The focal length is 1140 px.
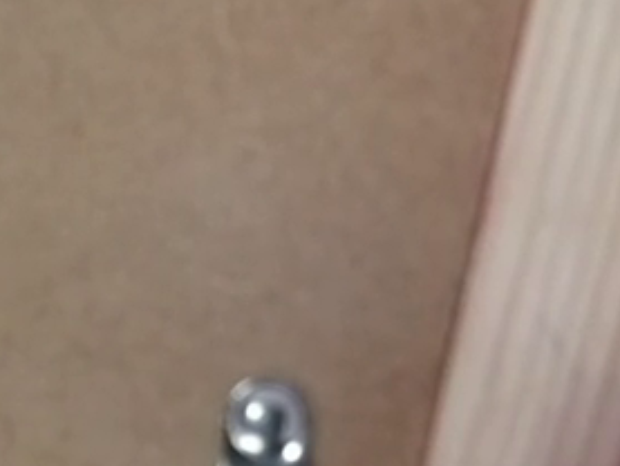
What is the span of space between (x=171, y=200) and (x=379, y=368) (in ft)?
0.08

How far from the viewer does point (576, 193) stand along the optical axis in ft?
0.34

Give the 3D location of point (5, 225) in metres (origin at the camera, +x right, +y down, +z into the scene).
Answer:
(-0.029, -0.001, 0.108)

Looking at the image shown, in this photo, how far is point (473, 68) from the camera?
107 millimetres

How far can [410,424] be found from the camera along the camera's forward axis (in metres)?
0.10

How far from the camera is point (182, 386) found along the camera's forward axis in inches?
4.11

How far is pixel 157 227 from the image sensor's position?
10.7 centimetres

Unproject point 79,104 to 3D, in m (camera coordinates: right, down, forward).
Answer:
(-0.022, -0.012, 0.109)

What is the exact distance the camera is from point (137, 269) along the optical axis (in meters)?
0.11

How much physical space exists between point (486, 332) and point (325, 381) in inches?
0.61

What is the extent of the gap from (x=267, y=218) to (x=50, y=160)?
0.86 inches

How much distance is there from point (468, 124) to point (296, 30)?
1.9 centimetres

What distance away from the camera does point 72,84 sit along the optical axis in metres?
0.11

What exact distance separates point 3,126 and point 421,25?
4.1 centimetres

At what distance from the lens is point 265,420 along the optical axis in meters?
0.10

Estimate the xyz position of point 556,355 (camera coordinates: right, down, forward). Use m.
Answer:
(0.022, 0.011, 0.102)

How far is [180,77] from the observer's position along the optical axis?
4.30 inches

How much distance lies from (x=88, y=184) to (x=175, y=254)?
0.036ft
